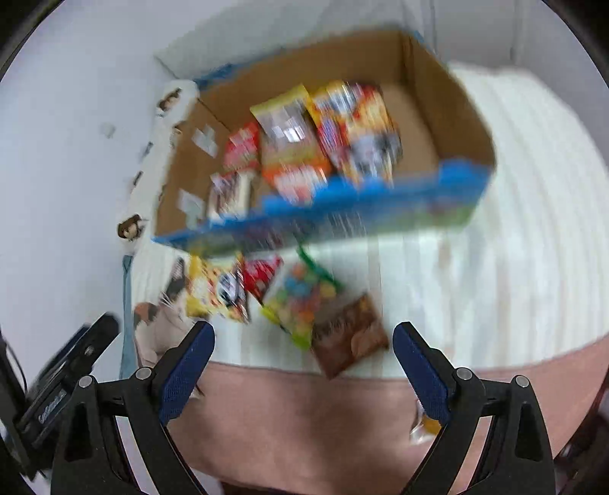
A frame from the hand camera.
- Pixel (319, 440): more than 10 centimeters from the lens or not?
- yes
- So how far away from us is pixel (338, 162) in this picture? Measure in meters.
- about 0.243 meters
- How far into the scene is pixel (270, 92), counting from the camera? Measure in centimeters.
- about 28.7 centimeters
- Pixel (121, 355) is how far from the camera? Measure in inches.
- about 27.6 inches
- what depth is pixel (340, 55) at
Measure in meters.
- about 0.223 meters
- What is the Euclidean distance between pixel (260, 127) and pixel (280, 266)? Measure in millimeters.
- about 217 millimeters
